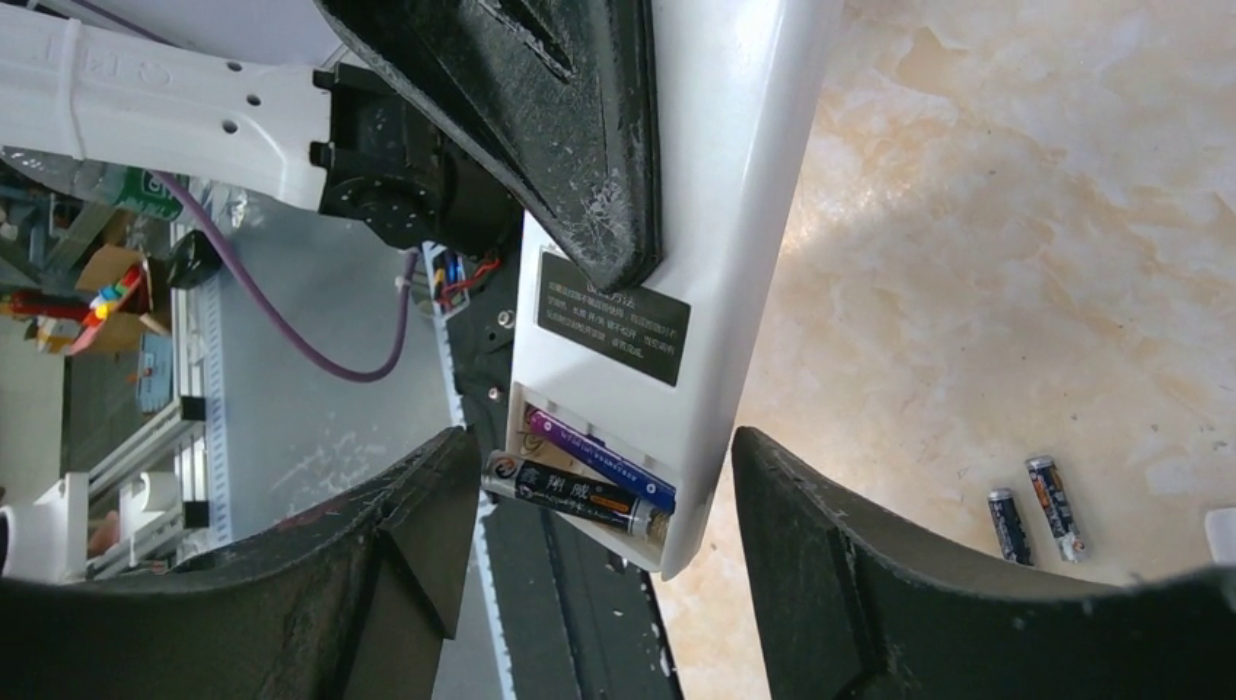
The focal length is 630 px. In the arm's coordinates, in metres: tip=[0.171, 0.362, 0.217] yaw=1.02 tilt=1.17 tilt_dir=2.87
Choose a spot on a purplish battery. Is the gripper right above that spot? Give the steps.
Purplish battery: at (601, 458)
Spot straight below the gripper: (601, 441)
Gap right in the image ≈ 0.005 m
Gap up in the image ≈ -0.005 m
Image right, in the arm's axes = (cos(yaw), sin(yaw)) = (cos(1.02), sin(1.02)) = (0.523, 0.852)
Image up, in the arm's axes = (-sin(yaw), cos(yaw)) = (-0.852, 0.523)
Move = gap right × image right + gap up × image up = 0.005 × (0.523, 0.852) + (-0.005) × (-0.852, 0.523) = (0.007, 0.002) m
Target = tip + move = (0.171, 0.362) + (0.007, 0.002) = (0.178, 0.364) m
Length of the move = √(0.007² + 0.002²) = 0.007 m
Lined up (within 0.02 m)? 0.007 < 0.02, so yes
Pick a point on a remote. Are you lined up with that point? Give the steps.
Remote: at (714, 219)
Spot straight below the gripper: (601, 441)
Gap right in the image ≈ 0.046 m
Gap up in the image ≈ 0.032 m
Image right, in the arm's axes = (cos(yaw), sin(yaw)) = (cos(1.02), sin(1.02)) = (0.523, 0.852)
Image up, in the arm's axes = (-sin(yaw), cos(yaw)) = (-0.852, 0.523)
Move = gap right × image right + gap up × image up = 0.046 × (0.523, 0.852) + 0.032 × (-0.852, 0.523) = (-0.003, 0.056) m
Target = tip + move = (0.171, 0.362) + (-0.003, 0.056) = (0.168, 0.418) m
Length of the move = √((-0.003)² + 0.056²) = 0.056 m
Lined up (within 0.02 m)? 0.056 ≥ 0.02, so no
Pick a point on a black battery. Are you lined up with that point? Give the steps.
Black battery: at (576, 498)
Spot straight below the gripper: (601, 441)
Gap right in the image ≈ -0.002 m
Gap up in the image ≈ -0.013 m
Image right, in the arm's axes = (cos(yaw), sin(yaw)) = (cos(1.02), sin(1.02)) = (0.523, 0.852)
Image up, in the arm's axes = (-sin(yaw), cos(yaw)) = (-0.852, 0.523)
Move = gap right × image right + gap up × image up = -0.002 × (0.523, 0.852) + (-0.013) × (-0.852, 0.523) = (0.010, -0.009) m
Target = tip + move = (0.171, 0.362) + (0.010, -0.009) = (0.181, 0.353) m
Length of the move = √(0.010² + (-0.009)²) = 0.013 m
Lined up (within 0.02 m)? 0.013 < 0.02, so yes
